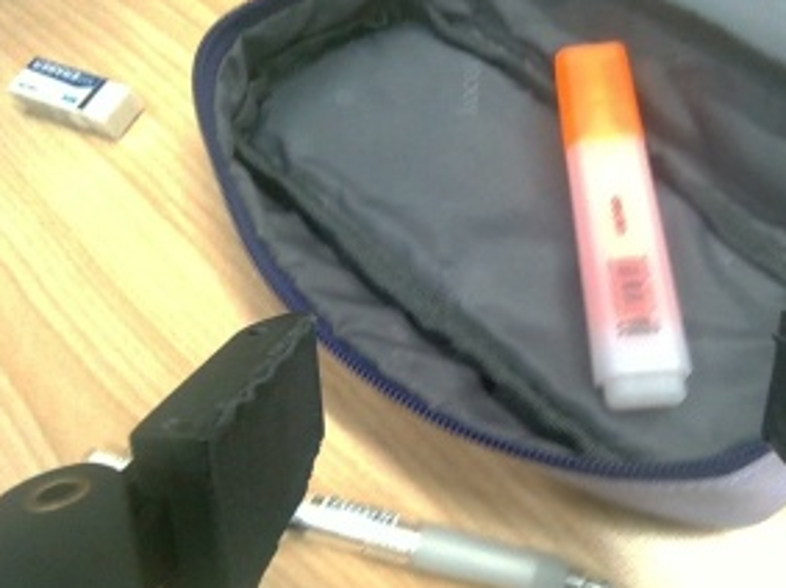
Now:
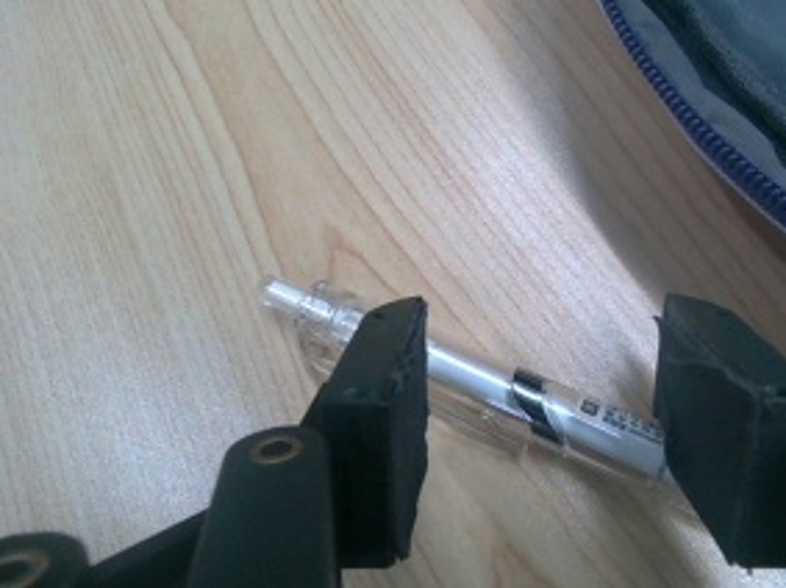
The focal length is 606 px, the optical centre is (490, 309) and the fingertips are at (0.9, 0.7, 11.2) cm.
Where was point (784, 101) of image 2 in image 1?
[409, 282]
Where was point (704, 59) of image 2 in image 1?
[348, 265]
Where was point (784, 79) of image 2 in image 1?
[408, 265]
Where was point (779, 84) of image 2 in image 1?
[405, 271]
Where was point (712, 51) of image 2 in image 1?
[355, 260]
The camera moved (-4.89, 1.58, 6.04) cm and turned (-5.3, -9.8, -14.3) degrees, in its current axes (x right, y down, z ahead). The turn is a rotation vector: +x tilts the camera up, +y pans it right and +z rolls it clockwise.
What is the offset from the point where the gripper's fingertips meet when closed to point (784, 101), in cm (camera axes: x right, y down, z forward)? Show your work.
Match in image 1: (409, 282)
Lens distortion: small
Corrected for the turn = (409, 282) rotated by (5.3, 9.8, 14.3) degrees = (528, 220)
Shift in x = 528 - 784 = -256 px
Pixels from centre = 528 - 490 = 38 px
Depth = (focal length * move right - pixels from centre * move ahead) / shift = (606 * (-4.89) - 38 * 6.04) / (-256) = (-2963.34 - 229.52) / (-256) = -3192.86 / (-256) = 12.5 cm
Right of the camera = (x - centre x) * depth / focal length = (784 - 490) * 12.5 / 606 = 6.1 cm
Down from the camera = (y - centre y) * depth / focal length = (101 - 309) * 12.5 / 606 = -4.3 cm
Offset = (right, down, depth) - fingertips = (6.1, -4.3, 12.5) - (0.9, 0.7, 11.2) = (5.2, -5.0, 1.3) cm
Between the fingers? no
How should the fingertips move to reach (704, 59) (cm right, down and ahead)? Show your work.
Match in image 1: (348, 265)
Lens distortion: small
Corrected for the turn = (348, 265) rotated by (5.3, 9.8, 14.3) degrees = (474, 189)
Shift in x = 474 - 704 = -230 px
Pixels from centre = 474 - 490 = -16 px
Depth = (focal length * move right - pixels from centre * move ahead) / shift = (606 * (-4.89) - (-16) * 6.04) / (-230) = (-2963.34 - (-96.64)) / (-230) = -2866.7 / (-230) = 12.5 cm
Right of the camera = (x - centre x) * depth / focal length = (704 - 490) * 12.5 / 606 = 4.4 cm
Down from the camera = (y - centre y) * depth / focal length = (59 - 309) * 12.5 / 606 = -5.2 cm
Offset = (right, down, depth) - fingertips = (4.4, -5.2, 12.5) - (0.9, 0.7, 11.2) = (3.5, -5.9, 1.3) cm
Between the fingers? no
